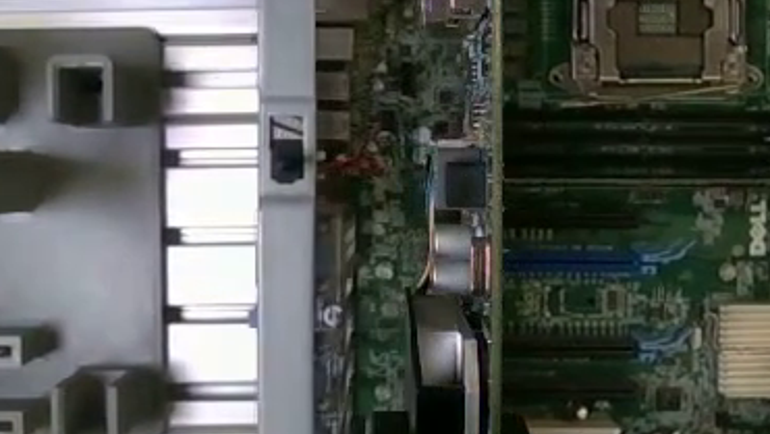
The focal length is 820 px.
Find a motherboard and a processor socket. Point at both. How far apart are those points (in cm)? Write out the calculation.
Motherboard: at (704, 28), depth ≈ 38.6 cm
Processor socket: at (658, 3), depth ≈ 38.6 cm
Gap in the image plane ≈ 2.5 cm
Depth gap = 38.6 - 38.6 = 0.0 cm
Total distance = √(gap in the image plane² + depth gap²) = √(2.5² + 0.0²) = 2.5 cm
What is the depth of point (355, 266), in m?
0.389
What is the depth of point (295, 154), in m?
0.241
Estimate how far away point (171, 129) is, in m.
0.411
